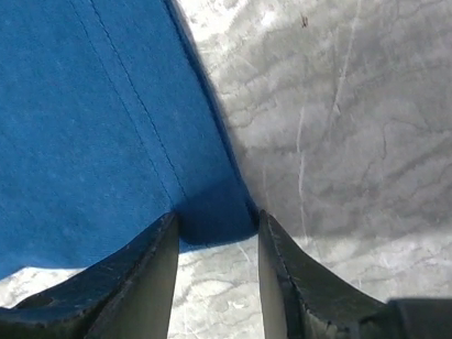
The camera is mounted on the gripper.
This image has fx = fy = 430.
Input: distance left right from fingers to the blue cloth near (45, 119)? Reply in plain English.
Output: Lining my fingers up with the blue cloth takes a sideways move of 2.2 in to the left.
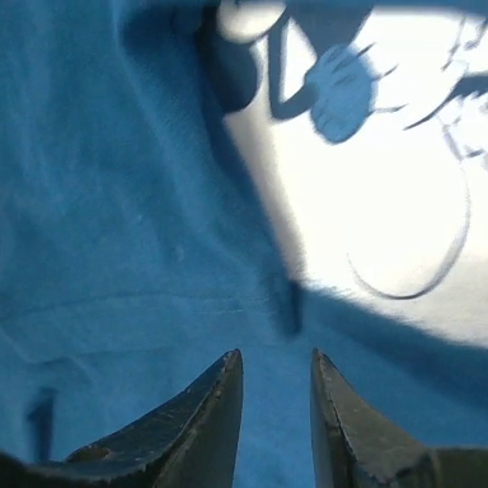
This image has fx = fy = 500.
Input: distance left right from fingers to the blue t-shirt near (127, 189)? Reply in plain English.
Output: Lining my fingers up with the blue t-shirt takes a sideways move of 2.1 in to the left.
